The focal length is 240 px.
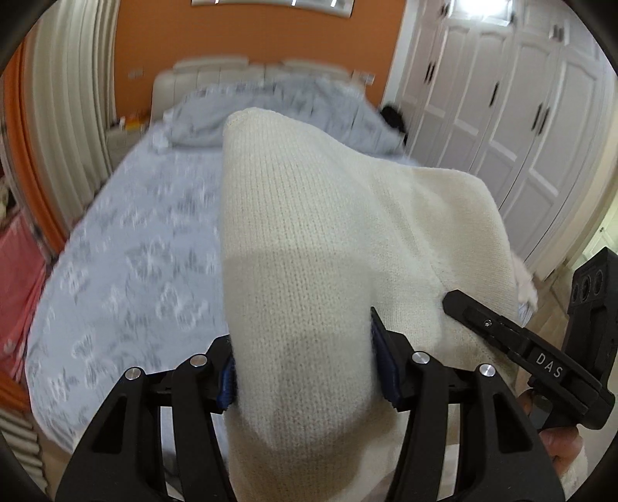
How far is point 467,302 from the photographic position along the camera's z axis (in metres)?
0.133

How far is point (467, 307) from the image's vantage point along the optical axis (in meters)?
0.130

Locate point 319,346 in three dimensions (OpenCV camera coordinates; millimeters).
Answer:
(3, 31, 74)

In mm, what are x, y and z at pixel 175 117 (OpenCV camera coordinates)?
(-841, -847, 1158)

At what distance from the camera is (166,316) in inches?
16.67

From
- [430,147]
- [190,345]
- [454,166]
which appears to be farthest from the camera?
[430,147]

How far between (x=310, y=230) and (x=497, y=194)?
6.472 feet

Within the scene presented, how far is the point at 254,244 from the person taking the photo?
91 mm

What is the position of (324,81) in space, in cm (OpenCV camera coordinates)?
(12.8, -138.6, 157.9)

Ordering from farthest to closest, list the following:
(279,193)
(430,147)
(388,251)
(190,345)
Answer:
1. (430,147)
2. (190,345)
3. (388,251)
4. (279,193)

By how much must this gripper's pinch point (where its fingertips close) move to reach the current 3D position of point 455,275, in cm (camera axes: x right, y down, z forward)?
(11.3, -1.7, 2.8)

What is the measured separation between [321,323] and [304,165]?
0.078m

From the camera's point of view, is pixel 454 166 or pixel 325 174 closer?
pixel 325 174

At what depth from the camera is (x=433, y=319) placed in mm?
143

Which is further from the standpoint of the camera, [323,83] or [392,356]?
[323,83]

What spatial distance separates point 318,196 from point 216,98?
1.589 meters

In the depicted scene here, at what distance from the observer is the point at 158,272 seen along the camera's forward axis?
0.493m

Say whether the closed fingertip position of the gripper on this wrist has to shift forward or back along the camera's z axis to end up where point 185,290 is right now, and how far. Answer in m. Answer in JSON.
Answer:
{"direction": "forward", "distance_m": 0.347}

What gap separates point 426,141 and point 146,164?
2.377m

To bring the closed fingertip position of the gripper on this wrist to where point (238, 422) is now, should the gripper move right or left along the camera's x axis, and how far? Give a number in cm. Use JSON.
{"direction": "left", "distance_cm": 2.5}

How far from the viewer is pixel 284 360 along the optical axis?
0.072 metres

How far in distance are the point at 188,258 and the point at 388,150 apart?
1.258 m

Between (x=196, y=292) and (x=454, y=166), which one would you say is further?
(x=454, y=166)

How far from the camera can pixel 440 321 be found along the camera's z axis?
0.144 m

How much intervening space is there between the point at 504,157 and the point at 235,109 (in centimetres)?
190.7

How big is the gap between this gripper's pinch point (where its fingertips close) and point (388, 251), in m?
0.063

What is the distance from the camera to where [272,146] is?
124 mm
